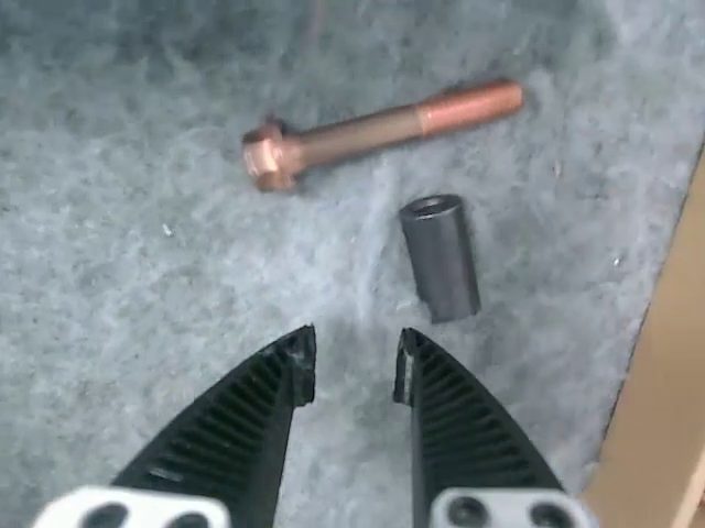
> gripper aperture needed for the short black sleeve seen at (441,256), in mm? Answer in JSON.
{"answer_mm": 18}
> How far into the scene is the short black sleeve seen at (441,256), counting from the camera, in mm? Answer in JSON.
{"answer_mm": 145}
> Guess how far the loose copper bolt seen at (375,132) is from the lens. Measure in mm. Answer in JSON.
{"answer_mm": 133}
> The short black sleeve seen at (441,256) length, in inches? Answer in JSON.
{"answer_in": 1.5}
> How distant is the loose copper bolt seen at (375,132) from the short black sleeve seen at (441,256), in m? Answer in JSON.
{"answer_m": 0.040}
